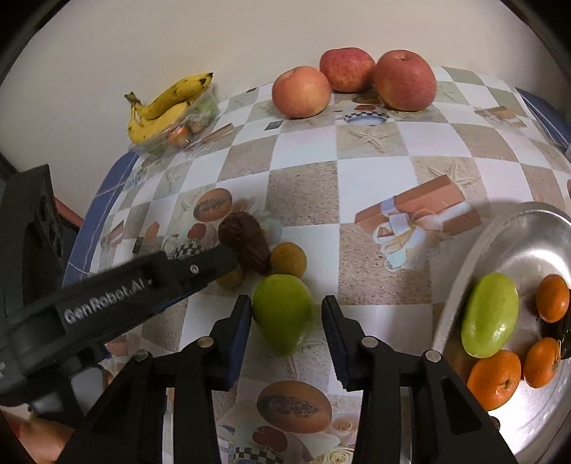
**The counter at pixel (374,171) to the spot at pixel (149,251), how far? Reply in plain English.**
Estimated: 0.263 meters.

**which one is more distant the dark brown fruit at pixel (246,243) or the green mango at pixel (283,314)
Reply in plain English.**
The dark brown fruit.

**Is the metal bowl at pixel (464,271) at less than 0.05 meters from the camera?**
no

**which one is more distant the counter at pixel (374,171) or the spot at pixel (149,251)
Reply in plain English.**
Farther: the spot at pixel (149,251)

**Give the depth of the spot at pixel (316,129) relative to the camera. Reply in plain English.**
Roughly 0.214 meters.

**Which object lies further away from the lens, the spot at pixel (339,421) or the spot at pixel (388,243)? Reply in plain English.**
Farther: the spot at pixel (388,243)

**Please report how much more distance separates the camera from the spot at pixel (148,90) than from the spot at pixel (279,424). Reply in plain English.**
0.206 meters farther.

